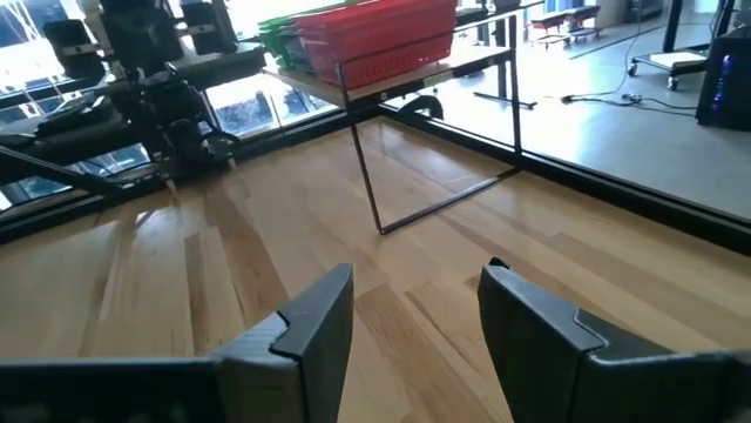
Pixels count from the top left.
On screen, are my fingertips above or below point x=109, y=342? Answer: above
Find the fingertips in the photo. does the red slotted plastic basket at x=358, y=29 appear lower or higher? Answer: higher
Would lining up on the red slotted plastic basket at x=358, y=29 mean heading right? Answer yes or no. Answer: no
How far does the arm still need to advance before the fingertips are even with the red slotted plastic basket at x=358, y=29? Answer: approx. 28.6 centimeters
